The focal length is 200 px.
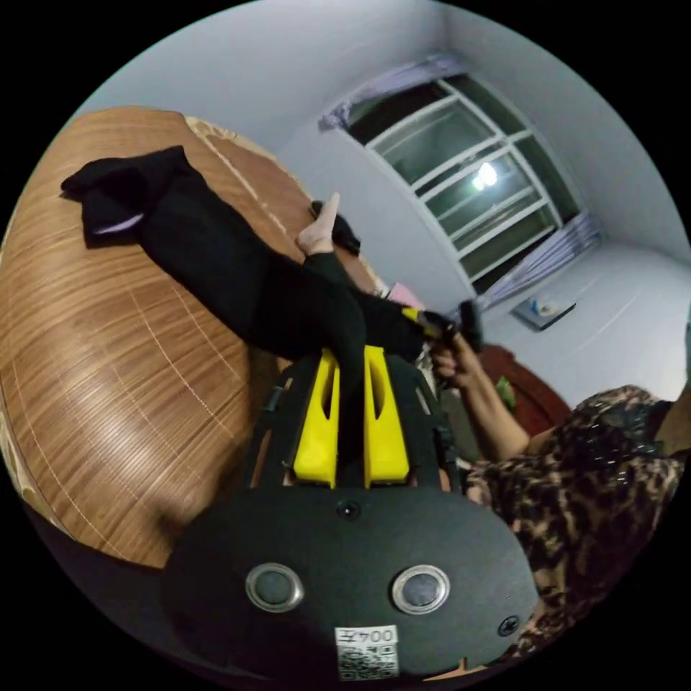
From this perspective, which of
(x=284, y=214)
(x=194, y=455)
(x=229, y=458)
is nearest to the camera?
(x=194, y=455)

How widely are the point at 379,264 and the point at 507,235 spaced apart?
5.558ft

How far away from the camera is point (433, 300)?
7.496ft

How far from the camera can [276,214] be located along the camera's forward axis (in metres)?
0.755

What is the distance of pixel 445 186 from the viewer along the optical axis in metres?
1.663

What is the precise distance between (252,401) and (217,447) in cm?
11.2

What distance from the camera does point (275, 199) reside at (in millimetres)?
813

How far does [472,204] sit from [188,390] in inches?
113.33

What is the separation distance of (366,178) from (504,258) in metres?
1.869

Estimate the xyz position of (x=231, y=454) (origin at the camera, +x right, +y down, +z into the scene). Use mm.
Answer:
(-192, 168, 273)

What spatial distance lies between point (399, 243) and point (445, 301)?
875mm

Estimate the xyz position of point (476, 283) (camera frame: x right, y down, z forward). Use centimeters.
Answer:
(157.4, -84.3, 213.9)

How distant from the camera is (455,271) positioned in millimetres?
2043

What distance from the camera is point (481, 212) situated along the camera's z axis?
1.757 m

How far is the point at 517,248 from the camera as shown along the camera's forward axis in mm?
1797

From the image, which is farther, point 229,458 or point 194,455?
point 229,458

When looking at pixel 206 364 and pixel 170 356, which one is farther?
pixel 206 364

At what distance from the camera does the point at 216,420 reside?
0.280 m

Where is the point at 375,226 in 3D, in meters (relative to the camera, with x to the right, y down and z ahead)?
(0.279, -1.322, 1.904)

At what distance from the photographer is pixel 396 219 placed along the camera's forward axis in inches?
72.05

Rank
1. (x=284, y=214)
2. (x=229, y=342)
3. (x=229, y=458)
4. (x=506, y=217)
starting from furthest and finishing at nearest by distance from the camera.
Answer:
(x=506, y=217)
(x=284, y=214)
(x=229, y=342)
(x=229, y=458)

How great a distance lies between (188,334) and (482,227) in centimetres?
283.0

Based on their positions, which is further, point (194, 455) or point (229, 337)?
point (229, 337)
